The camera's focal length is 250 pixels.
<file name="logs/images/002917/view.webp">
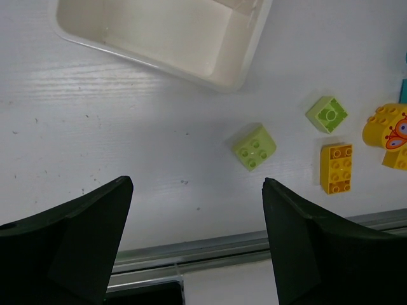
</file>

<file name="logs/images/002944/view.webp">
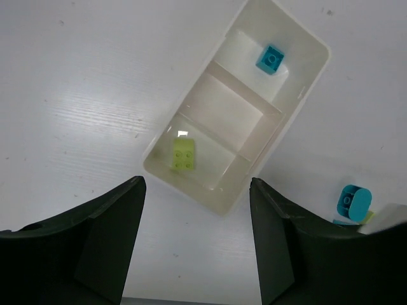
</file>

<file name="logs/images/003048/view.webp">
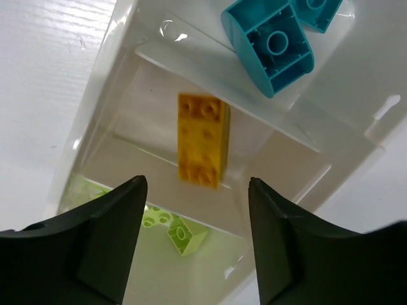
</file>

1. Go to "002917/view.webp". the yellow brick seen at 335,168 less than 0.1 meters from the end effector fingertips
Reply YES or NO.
NO
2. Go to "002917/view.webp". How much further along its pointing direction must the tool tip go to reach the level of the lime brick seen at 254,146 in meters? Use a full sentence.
The along-axis distance from the fingertips to the lime brick seen at 254,146 works out to 0.107 meters.
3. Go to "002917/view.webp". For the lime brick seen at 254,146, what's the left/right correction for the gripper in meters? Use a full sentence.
Centering the tool tip on the lime brick seen at 254,146 calls for a sideways translation of 0.063 meters to the right.
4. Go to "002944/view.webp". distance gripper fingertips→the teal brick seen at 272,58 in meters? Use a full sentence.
The Euclidean distance from the gripper fingertips to the teal brick seen at 272,58 is 0.329 meters.
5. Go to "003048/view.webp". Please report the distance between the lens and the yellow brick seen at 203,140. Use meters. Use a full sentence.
From the lens, the yellow brick seen at 203,140 is about 0.176 meters away.
